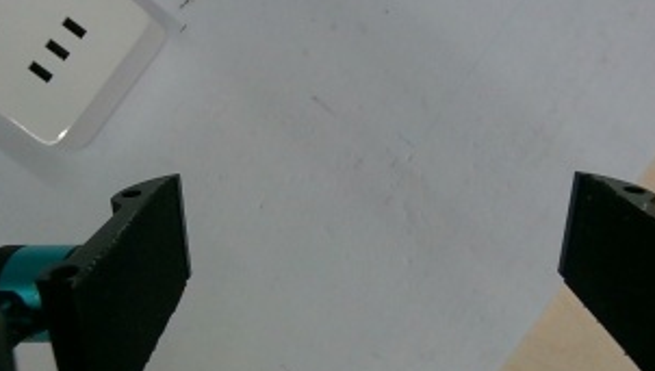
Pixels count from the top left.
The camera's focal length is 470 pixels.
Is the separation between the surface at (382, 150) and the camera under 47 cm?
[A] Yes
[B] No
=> A
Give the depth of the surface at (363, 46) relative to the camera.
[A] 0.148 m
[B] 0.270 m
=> B
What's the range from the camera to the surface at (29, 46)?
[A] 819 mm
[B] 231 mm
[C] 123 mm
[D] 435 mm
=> B
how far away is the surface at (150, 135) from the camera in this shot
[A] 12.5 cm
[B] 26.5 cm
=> B
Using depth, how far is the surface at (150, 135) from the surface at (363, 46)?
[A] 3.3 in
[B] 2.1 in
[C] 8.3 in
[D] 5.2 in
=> D
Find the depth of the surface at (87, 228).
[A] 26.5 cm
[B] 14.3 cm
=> A
